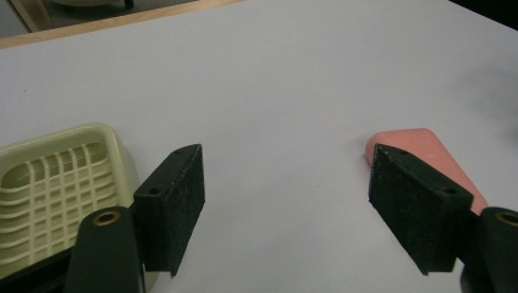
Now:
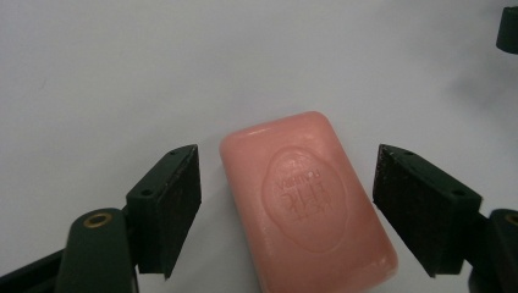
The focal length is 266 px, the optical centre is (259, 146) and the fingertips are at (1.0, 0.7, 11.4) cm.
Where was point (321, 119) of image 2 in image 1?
[430, 132]
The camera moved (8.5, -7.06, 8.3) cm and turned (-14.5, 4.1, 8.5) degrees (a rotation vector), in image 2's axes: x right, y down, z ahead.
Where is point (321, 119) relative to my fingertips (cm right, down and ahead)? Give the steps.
Match in image 1: (430, 132)
Lens distortion: small
Without the rotation = (430, 132) rotated by (14.5, -4.1, -8.5) degrees = (404, 40)
Parallax in x = 404 − 321 = 83 px
Pixels from centre = 404 − 259 = 145 px
Depth = (focal length × move right − pixels from centre × move ahead) ÷ parallax = (266 × 8.5 − 145 × 8.3) ÷ 83 = (2261 − 1203.5) ÷ 83 = 1057.5 ÷ 83 = 12.7 cm
Right of the camera = (x − centre x) × depth ÷ focal length = (321 − 259) × 12.7 ÷ 266 = 3.0 cm
Down from the camera = (y − centre y) × depth ÷ focal length = (119 − 146) × 12.7 ÷ 266 = -1.3 cm
From the fingertips = (right, down, depth) − fingertips = (3.0, -1.3, 12.7) − (1.0, 0.7, 11.4) = (2.0, -2.0, 1.3) cm
Would the fingertips close on that exact spot? no
